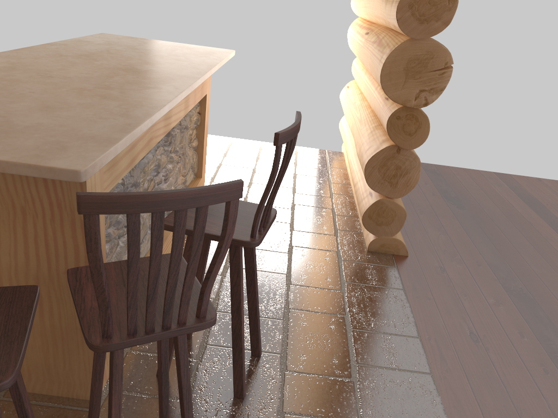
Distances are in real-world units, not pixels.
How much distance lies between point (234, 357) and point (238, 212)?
673 millimetres

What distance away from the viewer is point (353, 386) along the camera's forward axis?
246 cm

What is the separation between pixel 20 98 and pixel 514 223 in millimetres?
4349

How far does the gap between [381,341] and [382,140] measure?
153 centimetres

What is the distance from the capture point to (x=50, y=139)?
5.14ft

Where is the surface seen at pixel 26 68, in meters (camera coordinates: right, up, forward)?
(-1.32, 0.74, 2.53)

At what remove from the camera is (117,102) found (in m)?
2.10

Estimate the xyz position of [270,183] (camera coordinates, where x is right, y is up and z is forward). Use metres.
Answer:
(-0.03, 0.10, 1.83)

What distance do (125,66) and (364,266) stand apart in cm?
213

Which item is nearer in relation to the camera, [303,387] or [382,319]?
[303,387]

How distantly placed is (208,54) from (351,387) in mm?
2696

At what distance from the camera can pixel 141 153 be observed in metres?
2.37

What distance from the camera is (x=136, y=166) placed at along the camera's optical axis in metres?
2.47

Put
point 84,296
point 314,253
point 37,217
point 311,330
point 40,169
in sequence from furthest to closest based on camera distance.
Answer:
point 314,253 → point 311,330 → point 37,217 → point 84,296 → point 40,169

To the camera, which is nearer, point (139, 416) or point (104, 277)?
point (104, 277)

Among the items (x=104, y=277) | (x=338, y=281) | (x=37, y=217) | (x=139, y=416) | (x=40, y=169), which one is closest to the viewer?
(x=104, y=277)

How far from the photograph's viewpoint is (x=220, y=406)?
2.24m

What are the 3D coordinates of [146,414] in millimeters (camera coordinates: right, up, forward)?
(-589, -917, 2154)

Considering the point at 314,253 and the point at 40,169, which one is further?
the point at 314,253

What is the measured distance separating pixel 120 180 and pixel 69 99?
39cm

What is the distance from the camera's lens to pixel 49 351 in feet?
6.83

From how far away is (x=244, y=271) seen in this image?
131 inches

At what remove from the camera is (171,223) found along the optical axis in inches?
78.6
